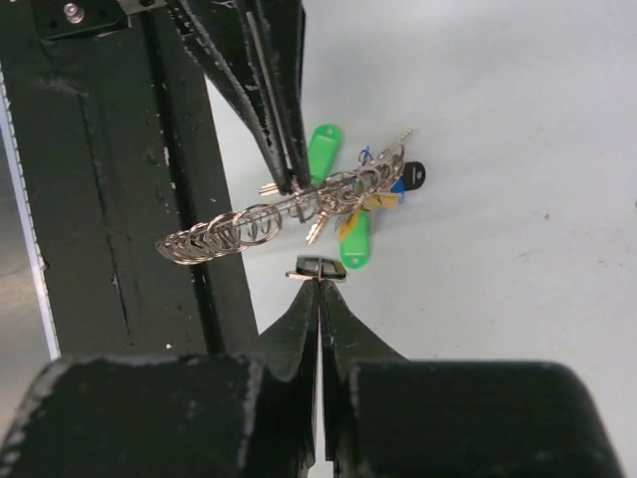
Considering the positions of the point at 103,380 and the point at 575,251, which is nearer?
the point at 103,380

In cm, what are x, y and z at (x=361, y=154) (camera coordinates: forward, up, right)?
(31.3, 7.0, 3.1)

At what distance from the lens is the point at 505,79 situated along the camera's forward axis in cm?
31.1

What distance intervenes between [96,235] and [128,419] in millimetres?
331

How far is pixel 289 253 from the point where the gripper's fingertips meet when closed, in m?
0.169

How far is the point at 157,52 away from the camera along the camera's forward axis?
0.319 metres

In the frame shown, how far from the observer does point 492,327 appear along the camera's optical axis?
0.314 m

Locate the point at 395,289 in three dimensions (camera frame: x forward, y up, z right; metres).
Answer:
(0.315, -0.038, 0.059)

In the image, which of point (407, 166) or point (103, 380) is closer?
point (103, 380)

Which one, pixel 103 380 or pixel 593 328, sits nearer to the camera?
pixel 103 380

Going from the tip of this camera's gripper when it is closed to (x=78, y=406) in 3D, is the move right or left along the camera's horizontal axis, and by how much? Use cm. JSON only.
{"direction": "left", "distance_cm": 1.9}

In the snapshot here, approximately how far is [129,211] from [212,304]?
0.331ft

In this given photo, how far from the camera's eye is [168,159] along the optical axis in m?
0.316

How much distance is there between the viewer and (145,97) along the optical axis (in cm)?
31.4

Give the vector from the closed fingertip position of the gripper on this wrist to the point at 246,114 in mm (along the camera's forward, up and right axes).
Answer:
(-15, 61, -25)

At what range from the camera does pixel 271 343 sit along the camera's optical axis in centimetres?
8.6

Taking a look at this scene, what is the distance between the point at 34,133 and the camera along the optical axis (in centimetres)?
31.4

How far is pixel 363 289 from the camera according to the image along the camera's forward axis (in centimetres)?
31.5

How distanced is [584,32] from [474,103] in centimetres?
10.6

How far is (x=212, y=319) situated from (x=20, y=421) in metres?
0.303

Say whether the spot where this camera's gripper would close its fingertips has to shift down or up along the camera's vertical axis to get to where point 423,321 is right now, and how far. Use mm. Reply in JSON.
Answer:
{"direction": "down", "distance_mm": 47}

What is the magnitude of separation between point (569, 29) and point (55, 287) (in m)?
0.468

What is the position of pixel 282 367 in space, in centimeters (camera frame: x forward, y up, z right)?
(6.9, -2.2, -0.7)

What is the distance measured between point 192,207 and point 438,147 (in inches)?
8.12

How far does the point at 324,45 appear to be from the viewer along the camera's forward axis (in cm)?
31.3
